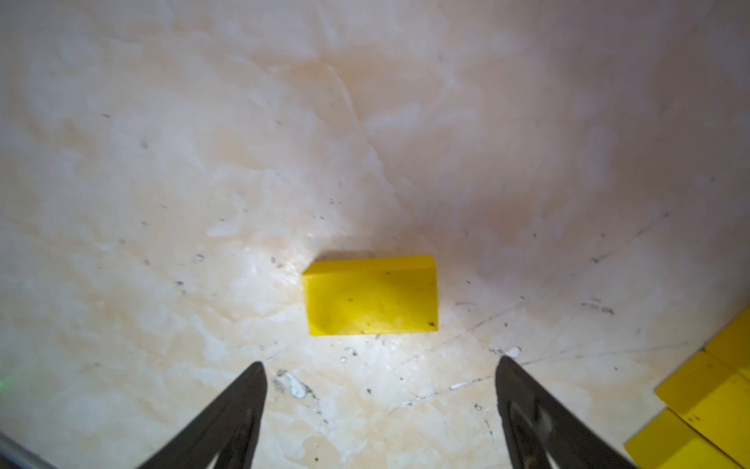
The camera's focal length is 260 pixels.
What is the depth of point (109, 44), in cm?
12.0
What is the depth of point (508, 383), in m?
0.092
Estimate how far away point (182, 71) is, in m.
0.121
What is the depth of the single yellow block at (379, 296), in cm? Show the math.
True span ≈ 6.1 cm
Edges: (304, 300), (437, 293)
Apparent span = √((437 - 304)² + (300 - 293)²) = 133 px
Depth = focal length · true span / apparent span = 260 · 6.1 / 133 = 11.9 cm
